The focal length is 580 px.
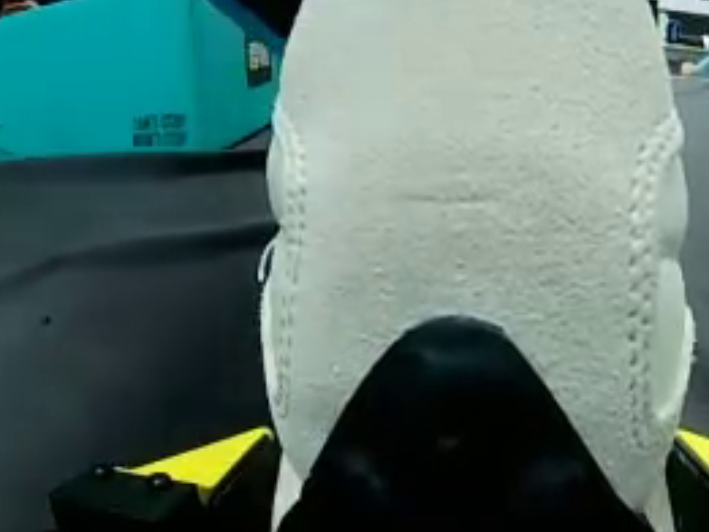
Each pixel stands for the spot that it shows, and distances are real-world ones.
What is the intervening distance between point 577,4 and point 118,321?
0.201 meters

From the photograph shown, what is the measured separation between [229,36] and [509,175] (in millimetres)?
425

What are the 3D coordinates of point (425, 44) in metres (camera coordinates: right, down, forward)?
(0.008, -0.026, 0.065)

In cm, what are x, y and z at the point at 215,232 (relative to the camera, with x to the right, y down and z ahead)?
(-7.1, -1.6, 28.6)

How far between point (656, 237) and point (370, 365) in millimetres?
39

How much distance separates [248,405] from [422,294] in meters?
0.111

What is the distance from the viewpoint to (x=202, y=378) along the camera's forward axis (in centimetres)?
17.8

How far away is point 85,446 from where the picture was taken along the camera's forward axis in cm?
14.9

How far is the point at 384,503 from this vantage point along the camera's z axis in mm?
68

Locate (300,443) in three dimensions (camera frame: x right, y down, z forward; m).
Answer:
(-0.008, 0.025, 0.079)

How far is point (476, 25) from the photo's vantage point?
0.206 feet

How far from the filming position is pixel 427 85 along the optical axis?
0.065 meters

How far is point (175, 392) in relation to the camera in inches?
6.74

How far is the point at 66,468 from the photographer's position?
0.140m

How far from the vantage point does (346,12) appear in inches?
2.67

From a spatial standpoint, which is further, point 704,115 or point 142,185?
point 704,115

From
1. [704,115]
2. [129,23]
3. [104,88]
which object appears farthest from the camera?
[704,115]

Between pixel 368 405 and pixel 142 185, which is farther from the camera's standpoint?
pixel 142 185

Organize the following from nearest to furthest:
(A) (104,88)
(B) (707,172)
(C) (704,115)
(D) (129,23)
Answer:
(B) (707,172) < (D) (129,23) < (A) (104,88) < (C) (704,115)

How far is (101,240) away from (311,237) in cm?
25.2

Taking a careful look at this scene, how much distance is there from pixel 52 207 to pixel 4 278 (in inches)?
4.13

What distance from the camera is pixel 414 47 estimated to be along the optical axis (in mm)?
65
